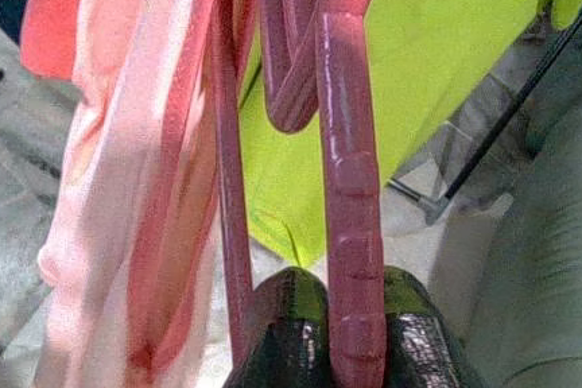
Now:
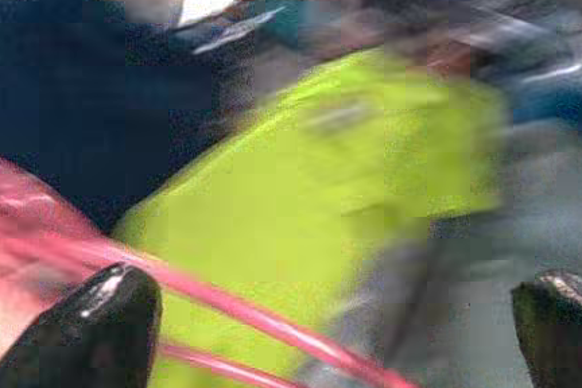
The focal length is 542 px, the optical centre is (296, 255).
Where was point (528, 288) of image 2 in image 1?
on the gripper
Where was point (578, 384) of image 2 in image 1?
on the gripper
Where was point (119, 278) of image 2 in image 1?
on the gripper
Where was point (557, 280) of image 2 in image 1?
on the gripper
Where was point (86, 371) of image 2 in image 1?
on the gripper
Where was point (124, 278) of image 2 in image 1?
on the gripper
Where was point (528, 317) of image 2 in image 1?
on the gripper
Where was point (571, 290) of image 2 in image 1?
on the gripper
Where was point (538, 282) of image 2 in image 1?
on the gripper
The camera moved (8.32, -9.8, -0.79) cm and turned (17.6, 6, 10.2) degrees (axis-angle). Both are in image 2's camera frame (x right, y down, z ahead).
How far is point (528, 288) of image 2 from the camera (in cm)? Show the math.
In image 1: it moves with the camera, so can't triangulate
Depth ≈ 9.8 cm
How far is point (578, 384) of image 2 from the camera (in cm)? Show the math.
In image 1: it moves with the camera, so can't triangulate
Depth ≈ 8.1 cm
